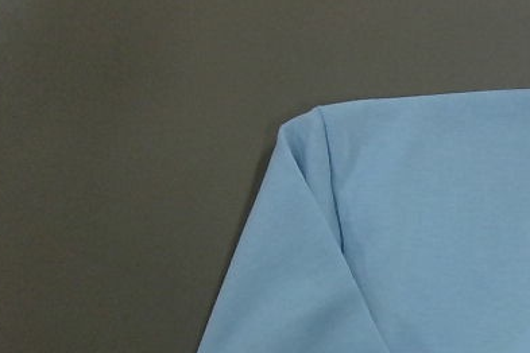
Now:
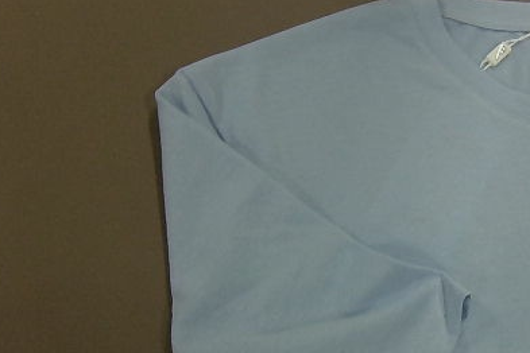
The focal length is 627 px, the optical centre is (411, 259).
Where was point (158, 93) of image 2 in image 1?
[283, 129]
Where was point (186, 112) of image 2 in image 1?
[303, 167]
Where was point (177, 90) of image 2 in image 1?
[305, 133]
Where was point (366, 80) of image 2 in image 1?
out of view
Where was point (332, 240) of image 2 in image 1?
out of view
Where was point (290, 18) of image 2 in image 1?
[476, 78]
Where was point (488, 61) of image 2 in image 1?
out of view
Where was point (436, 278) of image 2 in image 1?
out of view
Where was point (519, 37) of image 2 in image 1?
out of view
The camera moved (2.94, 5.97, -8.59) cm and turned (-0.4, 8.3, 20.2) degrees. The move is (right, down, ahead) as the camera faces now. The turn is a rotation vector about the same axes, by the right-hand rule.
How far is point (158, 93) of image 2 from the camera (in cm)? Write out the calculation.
Same point in image 1: (283, 129)
Lens distortion: small
Corrected for the turn = (283, 129) rotated by (0.4, -8.3, -20.2) degrees = (146, 189)
Shift in y = 189 - 93 = 96 px
Pixels from centre = 189 - 259 = -70 px
Depth = (focal length × move down - pixels from centre × move ahead) / shift = (627 × 5.97 - (-70) × (-8.59)) / 96 = (3743.19 - 601.3) / 96 = 3141.89 / 96 = 32.7 cm
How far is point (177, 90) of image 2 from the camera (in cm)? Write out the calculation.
Same point in image 1: (305, 133)
Lens distortion: small
Corrected for the turn = (305, 133) rotated by (0.4, -8.3, -20.2) degrees = (170, 186)
Shift in y = 186 - 90 = 96 px
Pixels from centre = 186 - 259 = -73 px
Depth = (focal length × move down - pixels from centre × move ahead) / shift = (627 × 5.97 - (-73) × (-8.59)) / 96 = (3743.19 - 627.07) / 96 = 3116.12 / 96 = 32.5 cm
